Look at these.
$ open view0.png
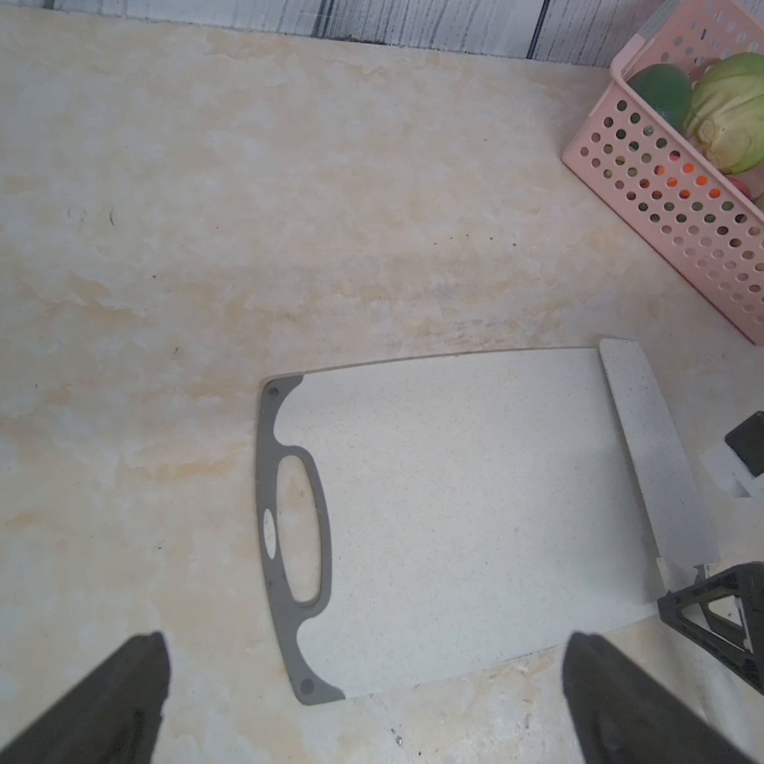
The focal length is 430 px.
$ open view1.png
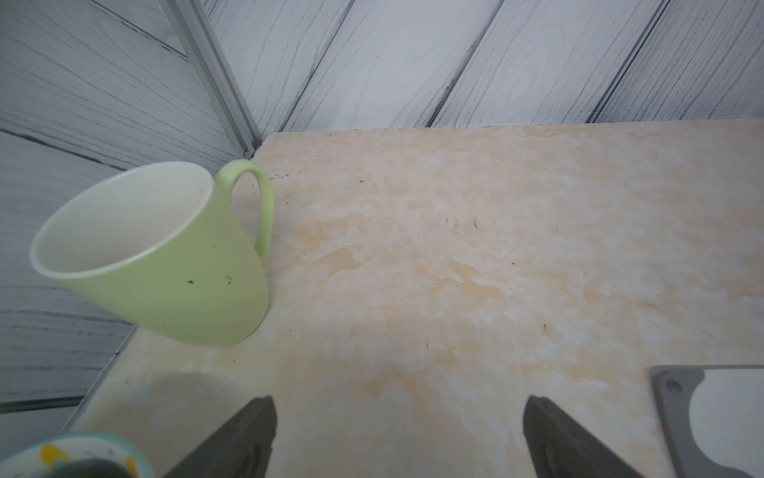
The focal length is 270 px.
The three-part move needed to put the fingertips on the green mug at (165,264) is 9.9 centimetres left, 2.7 centimetres up and 4.0 centimetres forward.
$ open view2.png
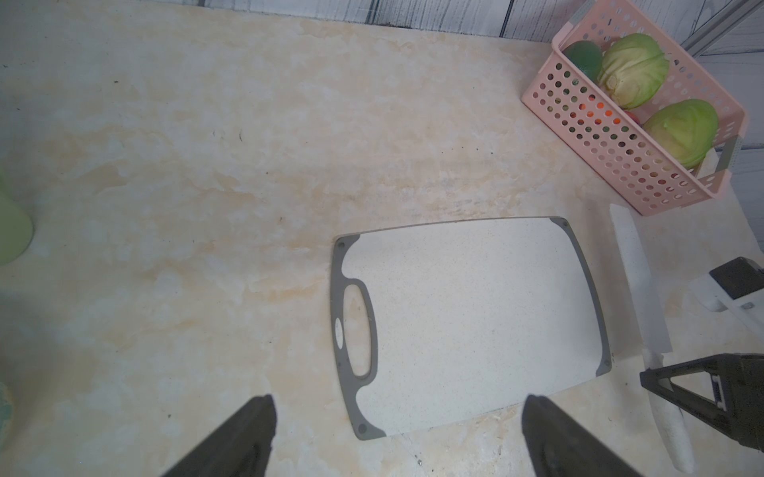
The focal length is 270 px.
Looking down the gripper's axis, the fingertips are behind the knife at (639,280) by 21.2 centimetres.
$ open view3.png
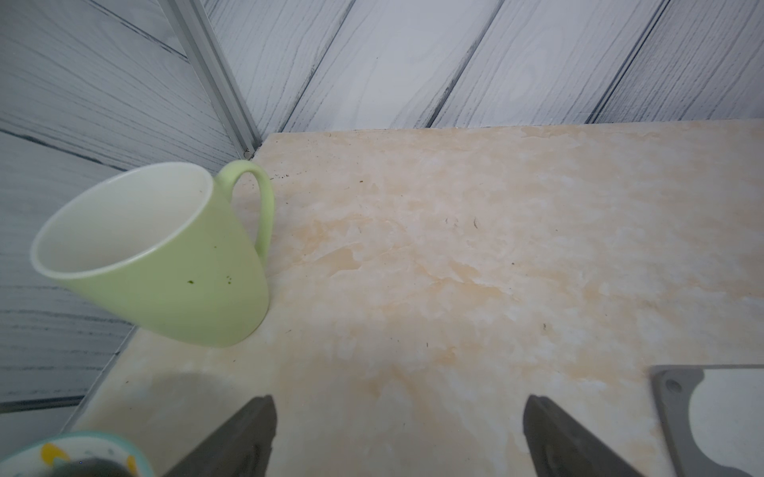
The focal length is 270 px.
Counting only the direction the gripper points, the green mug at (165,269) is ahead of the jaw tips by 4.1 centimetres.
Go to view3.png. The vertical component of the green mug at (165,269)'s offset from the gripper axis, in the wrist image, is 2.5 centimetres up.
